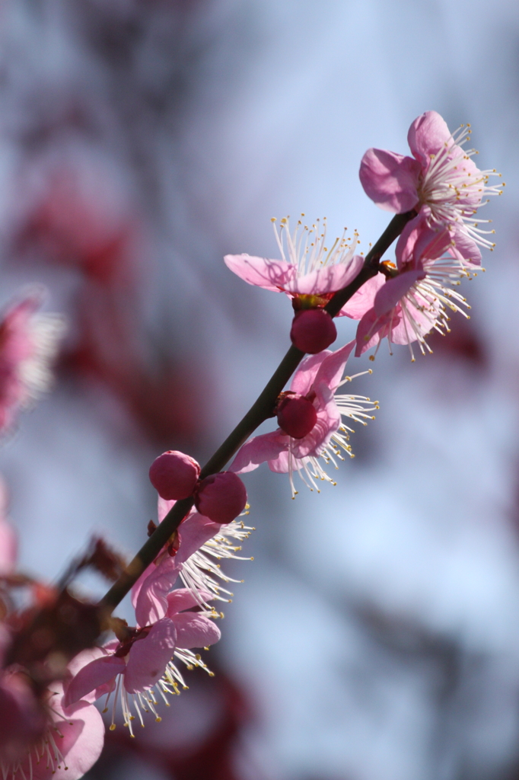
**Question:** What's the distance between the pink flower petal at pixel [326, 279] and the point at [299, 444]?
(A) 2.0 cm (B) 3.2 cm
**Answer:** (B)

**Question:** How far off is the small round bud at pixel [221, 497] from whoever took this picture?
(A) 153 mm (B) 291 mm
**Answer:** (A)

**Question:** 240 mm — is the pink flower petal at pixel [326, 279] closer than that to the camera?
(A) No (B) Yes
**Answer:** (B)

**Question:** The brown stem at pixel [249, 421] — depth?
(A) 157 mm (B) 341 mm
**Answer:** (A)

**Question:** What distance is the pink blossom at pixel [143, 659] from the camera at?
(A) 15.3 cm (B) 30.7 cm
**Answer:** (A)

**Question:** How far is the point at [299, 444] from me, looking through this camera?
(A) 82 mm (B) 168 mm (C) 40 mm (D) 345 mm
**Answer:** (B)

